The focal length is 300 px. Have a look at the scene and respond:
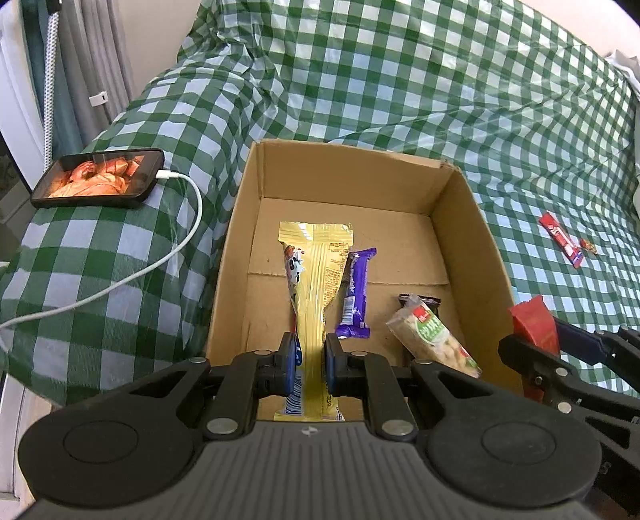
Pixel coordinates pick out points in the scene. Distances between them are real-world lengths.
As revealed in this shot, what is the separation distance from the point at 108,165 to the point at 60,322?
0.165m

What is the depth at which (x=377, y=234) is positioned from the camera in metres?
0.401

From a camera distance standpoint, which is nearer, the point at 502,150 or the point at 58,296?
the point at 58,296

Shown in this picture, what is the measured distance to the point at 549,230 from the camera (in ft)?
1.554

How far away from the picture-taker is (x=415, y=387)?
85mm

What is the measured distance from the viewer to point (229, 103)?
0.405m

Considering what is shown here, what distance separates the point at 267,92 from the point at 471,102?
1.383ft

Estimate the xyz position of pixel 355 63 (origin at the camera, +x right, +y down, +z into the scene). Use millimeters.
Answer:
(87, -406, 488)

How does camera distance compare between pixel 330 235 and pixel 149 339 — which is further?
pixel 149 339

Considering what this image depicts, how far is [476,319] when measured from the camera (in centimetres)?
30.0

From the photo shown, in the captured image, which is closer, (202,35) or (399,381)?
(399,381)

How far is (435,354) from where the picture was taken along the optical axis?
26.2 centimetres

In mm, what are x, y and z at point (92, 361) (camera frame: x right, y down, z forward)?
(-163, 71, 170)

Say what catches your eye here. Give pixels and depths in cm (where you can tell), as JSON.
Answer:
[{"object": "white cable", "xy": [183, 245]}, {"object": "dark packet", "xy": [420, 300], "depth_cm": 30.2}, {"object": "green label", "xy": [432, 340], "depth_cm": 26.9}, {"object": "phone", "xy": [100, 178], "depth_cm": 22.9}, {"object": "long yellow snack packet", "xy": [316, 280], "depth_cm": 14.1}, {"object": "open cardboard box", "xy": [352, 168], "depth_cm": 37.1}]

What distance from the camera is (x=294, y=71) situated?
500mm

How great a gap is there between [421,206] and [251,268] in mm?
261

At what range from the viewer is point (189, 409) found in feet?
0.226

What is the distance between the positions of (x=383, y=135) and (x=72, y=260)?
52.0 centimetres
